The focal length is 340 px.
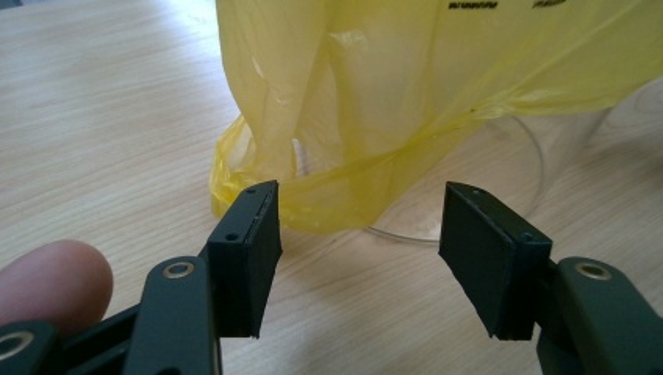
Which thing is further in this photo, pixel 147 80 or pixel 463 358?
pixel 147 80

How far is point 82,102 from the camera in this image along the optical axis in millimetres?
251

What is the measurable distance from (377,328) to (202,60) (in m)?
0.258

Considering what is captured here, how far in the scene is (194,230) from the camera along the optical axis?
6.74 inches

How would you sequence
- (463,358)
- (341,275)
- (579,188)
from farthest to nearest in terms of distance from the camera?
(579,188) > (341,275) > (463,358)

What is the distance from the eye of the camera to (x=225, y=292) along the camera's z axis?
0.076 meters

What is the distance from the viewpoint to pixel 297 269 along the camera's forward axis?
6.03 inches

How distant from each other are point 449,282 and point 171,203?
0.479 ft

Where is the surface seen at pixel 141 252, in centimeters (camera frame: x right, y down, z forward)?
(-9.2, 3.2, 16.4)

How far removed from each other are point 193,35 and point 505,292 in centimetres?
34.4

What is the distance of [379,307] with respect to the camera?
13.9cm

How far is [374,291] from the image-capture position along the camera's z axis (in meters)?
0.143

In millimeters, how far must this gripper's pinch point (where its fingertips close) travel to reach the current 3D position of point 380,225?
58

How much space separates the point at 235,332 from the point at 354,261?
8.2 centimetres

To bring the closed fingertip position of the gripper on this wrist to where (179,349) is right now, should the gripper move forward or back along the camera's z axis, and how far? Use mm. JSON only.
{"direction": "back", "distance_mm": 62}

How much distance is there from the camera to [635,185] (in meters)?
0.175

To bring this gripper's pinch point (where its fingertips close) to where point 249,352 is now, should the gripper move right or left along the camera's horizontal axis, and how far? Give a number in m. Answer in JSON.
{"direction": "left", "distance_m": 0.042}

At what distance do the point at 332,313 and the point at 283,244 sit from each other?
0.041m

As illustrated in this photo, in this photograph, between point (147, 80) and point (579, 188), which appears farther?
point (147, 80)

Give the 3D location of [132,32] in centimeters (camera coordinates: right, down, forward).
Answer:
(-19.4, -15.2, 32.9)

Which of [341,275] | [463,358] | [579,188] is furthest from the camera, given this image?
[579,188]

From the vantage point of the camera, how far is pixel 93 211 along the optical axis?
181mm

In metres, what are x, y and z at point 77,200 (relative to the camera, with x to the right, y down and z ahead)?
(-0.141, 0.008, 0.187)

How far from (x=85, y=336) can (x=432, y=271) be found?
126mm

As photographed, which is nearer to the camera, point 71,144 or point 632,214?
point 632,214

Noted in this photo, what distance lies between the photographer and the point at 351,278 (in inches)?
5.81

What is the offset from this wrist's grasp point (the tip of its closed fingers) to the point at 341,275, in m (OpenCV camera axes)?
(-0.006, 0.033, 0.038)
